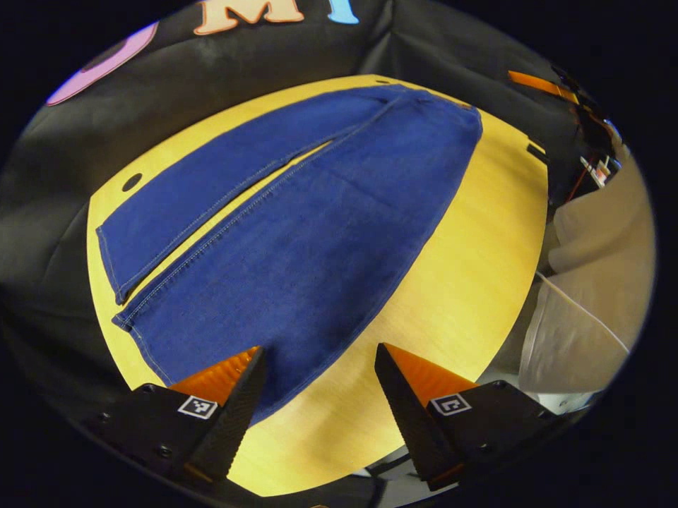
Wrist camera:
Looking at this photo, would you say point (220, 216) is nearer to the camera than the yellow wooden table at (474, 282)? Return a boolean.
False
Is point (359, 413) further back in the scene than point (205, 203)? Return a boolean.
False
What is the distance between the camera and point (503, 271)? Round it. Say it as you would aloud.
Sixteen centimetres.
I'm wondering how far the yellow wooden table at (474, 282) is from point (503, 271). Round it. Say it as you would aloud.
Four centimetres.
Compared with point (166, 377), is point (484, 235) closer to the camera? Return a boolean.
False
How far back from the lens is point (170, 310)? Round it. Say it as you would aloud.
Fourteen centimetres.
